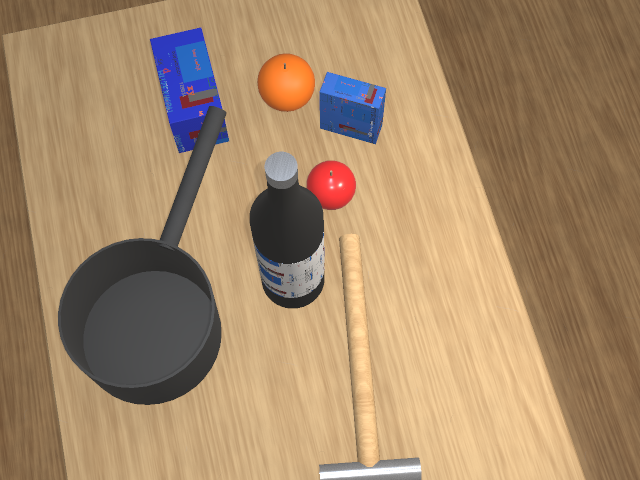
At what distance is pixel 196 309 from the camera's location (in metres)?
1.120

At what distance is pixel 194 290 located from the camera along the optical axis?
3.704 feet

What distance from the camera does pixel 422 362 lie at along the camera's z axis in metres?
1.097

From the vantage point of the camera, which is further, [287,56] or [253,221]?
[287,56]

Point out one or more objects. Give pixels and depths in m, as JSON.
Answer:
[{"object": "hammer", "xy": [363, 383], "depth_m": 1.063}, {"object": "box", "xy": [351, 107], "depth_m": 1.139}]

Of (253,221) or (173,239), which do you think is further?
(173,239)

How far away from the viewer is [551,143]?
2.133m

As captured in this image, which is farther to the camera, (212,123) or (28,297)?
(28,297)

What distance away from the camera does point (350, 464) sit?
1.033 metres

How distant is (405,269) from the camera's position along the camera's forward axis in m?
1.141

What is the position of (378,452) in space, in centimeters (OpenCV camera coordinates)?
(6.4, 23.4, 104.0)

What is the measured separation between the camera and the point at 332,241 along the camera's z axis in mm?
1155

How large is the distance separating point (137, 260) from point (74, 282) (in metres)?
0.085

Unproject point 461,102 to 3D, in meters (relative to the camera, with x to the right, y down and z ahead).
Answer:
(0.325, -0.316, 2.176)

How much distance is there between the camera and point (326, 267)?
3.749 feet

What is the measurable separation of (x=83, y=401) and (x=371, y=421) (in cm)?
33.0

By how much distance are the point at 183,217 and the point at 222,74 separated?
0.876 feet

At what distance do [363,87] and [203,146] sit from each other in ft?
0.679
